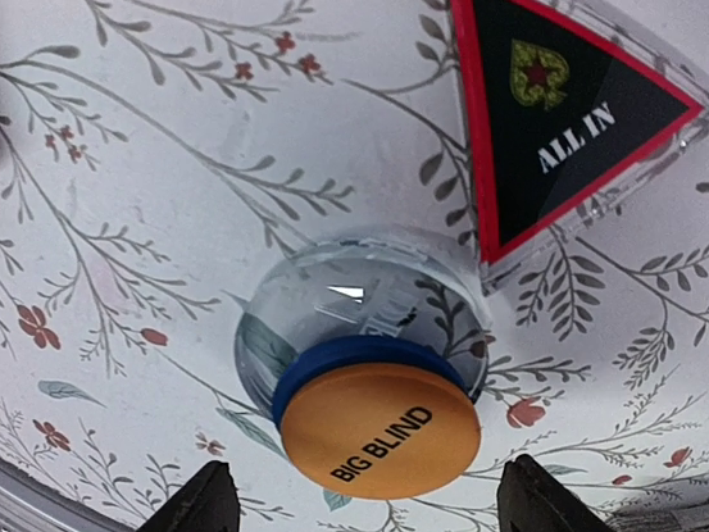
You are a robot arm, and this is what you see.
Depth of the surface at x=381, y=372 from the viewer? Report lengths in m. A rough figure will do.
0.09
How far into the scene is the surface at x=183, y=151, counting from the camera? Report lengths in m. A rough figure will do.
0.09
depth from camera for the surface at x=98, y=526
Report lengths in m. A rough figure will do.
0.19
Is the surface at x=469, y=107 nearer than 0.042 m to the camera or not? Reply YES or NO.
NO
